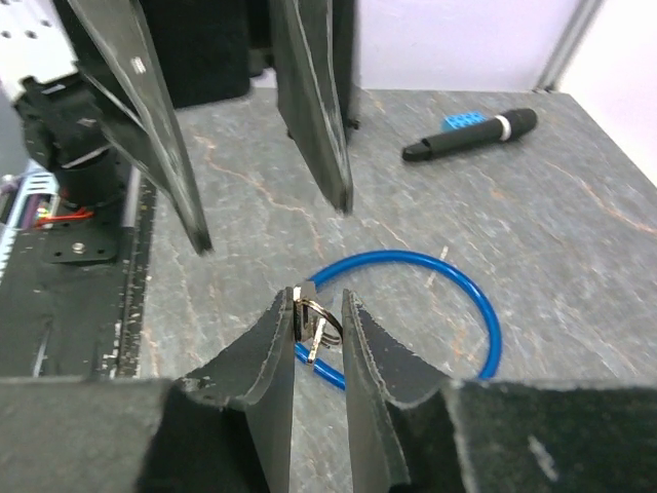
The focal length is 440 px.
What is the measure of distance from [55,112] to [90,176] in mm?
79

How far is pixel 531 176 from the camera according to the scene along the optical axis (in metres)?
0.632

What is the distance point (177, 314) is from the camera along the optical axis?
0.421 m

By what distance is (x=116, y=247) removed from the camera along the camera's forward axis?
45.4 cm

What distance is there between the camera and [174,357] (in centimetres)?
39.3

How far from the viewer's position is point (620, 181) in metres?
0.648

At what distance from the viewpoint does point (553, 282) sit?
504mm

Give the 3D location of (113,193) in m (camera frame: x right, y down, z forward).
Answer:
(-0.237, -0.058, 0.485)

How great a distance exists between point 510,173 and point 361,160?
214 millimetres

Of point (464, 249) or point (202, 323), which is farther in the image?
point (464, 249)

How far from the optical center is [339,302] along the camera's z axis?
452 millimetres

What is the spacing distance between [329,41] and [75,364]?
0.363 metres

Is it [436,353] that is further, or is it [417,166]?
[417,166]

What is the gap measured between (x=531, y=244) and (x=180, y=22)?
493 millimetres

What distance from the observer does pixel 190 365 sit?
15.38 inches

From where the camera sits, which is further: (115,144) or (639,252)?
(639,252)

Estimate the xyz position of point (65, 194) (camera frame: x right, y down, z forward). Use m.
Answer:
(-0.275, -0.054, 0.458)

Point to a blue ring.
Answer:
[487,308]
